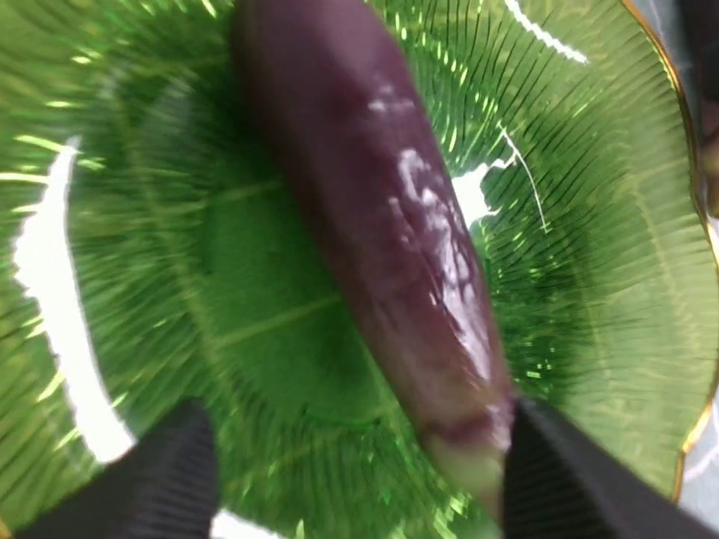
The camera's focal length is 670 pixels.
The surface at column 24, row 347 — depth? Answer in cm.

15.1 cm

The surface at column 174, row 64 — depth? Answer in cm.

18.5 cm

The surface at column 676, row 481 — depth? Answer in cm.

22.8 cm

